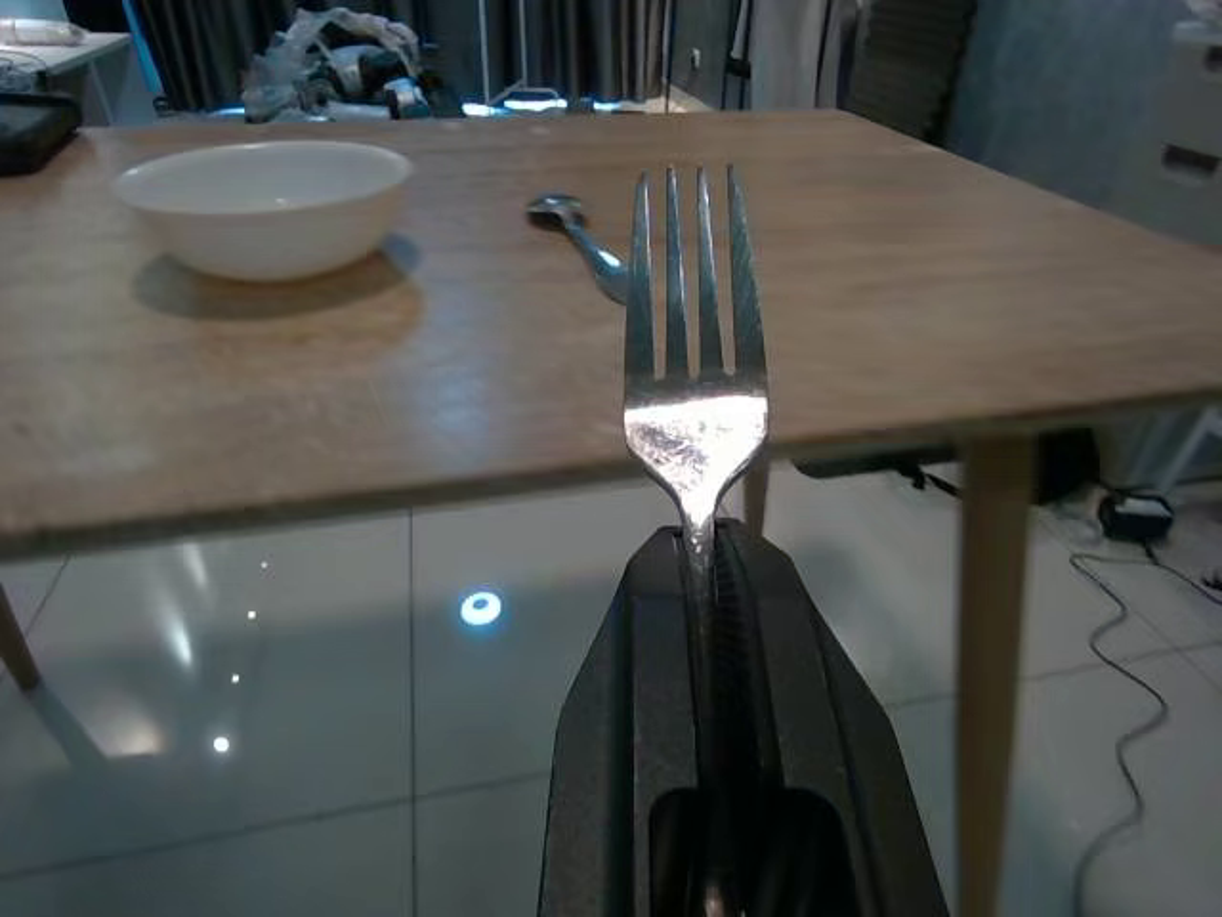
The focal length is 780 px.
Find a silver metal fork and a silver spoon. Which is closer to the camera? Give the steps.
Silver metal fork: pixel (694, 419), depth: about 11.8 cm
Silver spoon: pixel (558, 211), depth: about 46.8 cm
Depths: 11.8 < 46.8
Answer: silver metal fork
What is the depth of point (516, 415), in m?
0.290
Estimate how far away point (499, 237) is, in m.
0.444
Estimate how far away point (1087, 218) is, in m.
0.502
